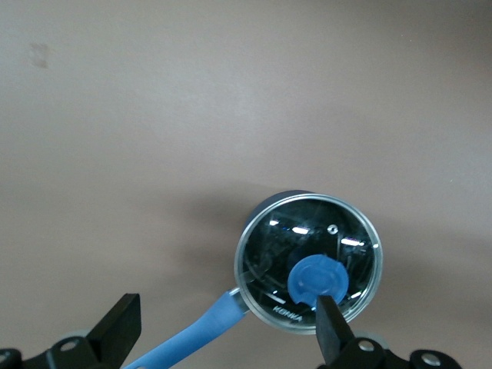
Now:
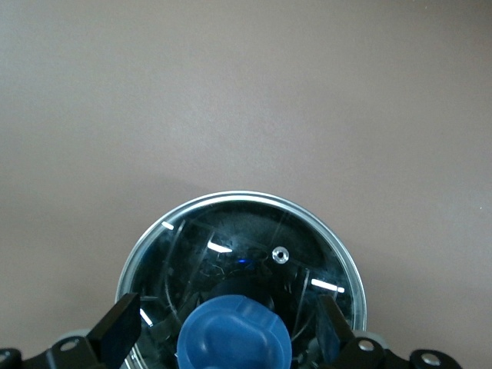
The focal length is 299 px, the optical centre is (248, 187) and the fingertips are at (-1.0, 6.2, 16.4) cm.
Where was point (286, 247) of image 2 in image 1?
[336, 224]
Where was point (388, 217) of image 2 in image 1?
[390, 193]
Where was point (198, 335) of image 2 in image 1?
[298, 278]
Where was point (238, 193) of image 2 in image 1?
[303, 194]
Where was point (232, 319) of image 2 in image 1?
[315, 268]
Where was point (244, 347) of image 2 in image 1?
[321, 280]
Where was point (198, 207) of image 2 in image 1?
[278, 206]
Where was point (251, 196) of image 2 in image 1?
[312, 196]
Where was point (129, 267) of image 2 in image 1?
[241, 246]
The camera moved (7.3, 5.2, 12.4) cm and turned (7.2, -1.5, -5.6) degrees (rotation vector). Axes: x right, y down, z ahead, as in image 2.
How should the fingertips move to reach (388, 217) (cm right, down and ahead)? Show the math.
Same point in image 1: (390, 193)
Lens distortion: small
With the camera's turn undone = (390, 193) rotated by (-7.2, 1.5, 5.6) degrees = (399, 246)
Disparity in y = 246 - 217 = 29 px
Pixels from centre = 246 - 187 = 59 px
Depth = (focal length × move down - pixels from centre × move ahead) / disparity = (299 × 5.2 - 59 × 12.4) / 29 = (1554.8 - 731.6) / 29 = 823.2 / 29 = 28.4 cm
Right of the camera = (x - centre x) × depth / focal length = (388 - 248) × 28.4 / 299 = 13.3 cm
Down from the camera = (y - centre y) × depth / focal length = (217 - 187) × 28.4 / 299 = 2.8 cm
Offset = (right, down, depth) - fingertips = (13.3, 2.8, 28.4) - (-1.0, 6.2, 16.4) = (14.3, -3.4, 12.0) cm
Is that point where the fingertips would close? no
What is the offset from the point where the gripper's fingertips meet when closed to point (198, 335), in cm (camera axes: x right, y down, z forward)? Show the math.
Same point in image 1: (298, 278)
Lens distortion: small
With the camera's turn undone = (298, 278) rotated by (-7.2, 1.5, 5.6) degrees = (297, 327)
Disparity in x = 297 - 198 = 99 px
Pixels from centre = 297 - 248 = 49 px
Depth = (focal length × move right - pixels from centre × move ahead) / disparity = (299 × 7.3 - 49 × 12.4) / 99 = (2182.7 - 607.6) / 99 = 1575.1 / 99 = 15.9 cm
Right of the camera = (x - centre x) × depth / focal length = (198 - 248) × 15.9 / 299 = -2.7 cm
Down from the camera = (y - centre y) × depth / focal length = (335 - 187) × 15.9 / 299 = 7.9 cm
Offset = (right, down, depth) - fingertips = (-2.7, 7.9, 15.9) - (-1.0, 6.2, 16.4) = (-1.7, 1.7, -0.5) cm
Is that point where the fingertips would close? maybe
